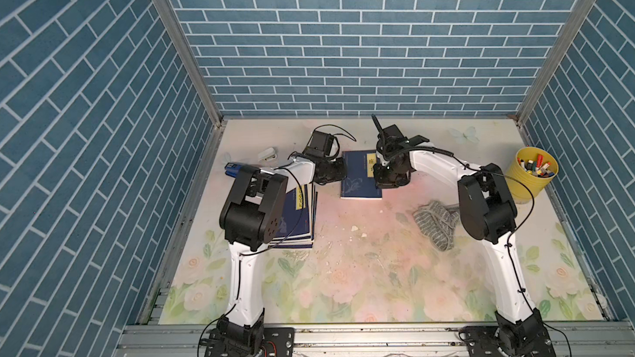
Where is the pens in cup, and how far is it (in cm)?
(537, 168), 95.9 cm
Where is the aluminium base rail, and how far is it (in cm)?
(163, 348), 76.4 cm
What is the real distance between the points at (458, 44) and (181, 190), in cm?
101.1
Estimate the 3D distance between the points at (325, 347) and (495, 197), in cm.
53.3
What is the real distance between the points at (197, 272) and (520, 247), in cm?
89.9
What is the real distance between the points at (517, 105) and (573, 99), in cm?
25.6
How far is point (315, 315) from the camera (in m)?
0.801
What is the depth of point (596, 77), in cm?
89.2
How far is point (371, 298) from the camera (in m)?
0.825
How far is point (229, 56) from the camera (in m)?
1.067
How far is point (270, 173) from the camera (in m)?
0.612
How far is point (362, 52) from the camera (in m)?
1.048
